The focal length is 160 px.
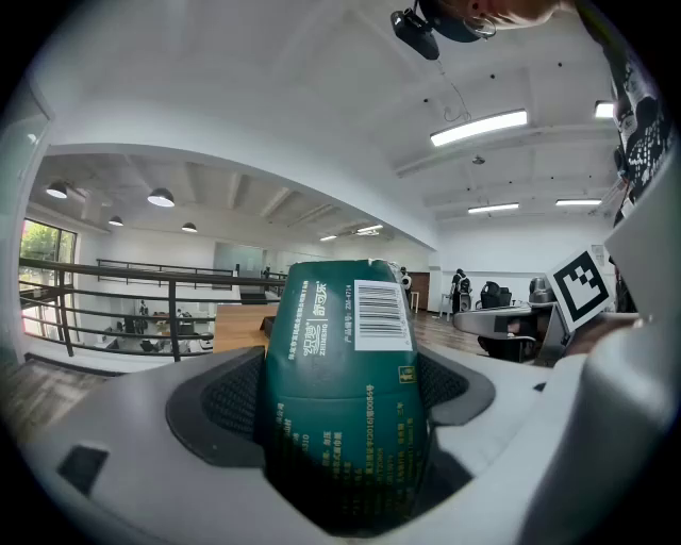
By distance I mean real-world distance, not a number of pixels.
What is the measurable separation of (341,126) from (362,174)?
896 millimetres

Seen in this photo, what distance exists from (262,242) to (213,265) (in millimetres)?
2205

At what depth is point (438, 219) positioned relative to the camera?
462.8 cm

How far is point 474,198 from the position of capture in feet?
10.680

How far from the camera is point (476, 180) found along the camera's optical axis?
9.327 feet

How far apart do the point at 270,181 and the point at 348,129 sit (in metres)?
1.738

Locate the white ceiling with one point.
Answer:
(265, 96)

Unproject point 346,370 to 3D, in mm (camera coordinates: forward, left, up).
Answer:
(66, -3, -46)

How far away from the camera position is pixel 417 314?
4805 mm

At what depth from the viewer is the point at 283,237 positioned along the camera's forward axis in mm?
6804

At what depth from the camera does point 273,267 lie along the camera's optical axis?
6.680 m

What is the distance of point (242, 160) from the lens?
131.0cm

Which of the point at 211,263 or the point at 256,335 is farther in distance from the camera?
the point at 211,263

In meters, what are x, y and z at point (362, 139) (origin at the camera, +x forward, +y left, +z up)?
(2.434, -0.417, 2.375)

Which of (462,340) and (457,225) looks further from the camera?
(457,225)

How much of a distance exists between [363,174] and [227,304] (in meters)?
2.726

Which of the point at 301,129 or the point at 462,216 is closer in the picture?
the point at 301,129

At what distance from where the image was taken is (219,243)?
17.825 feet
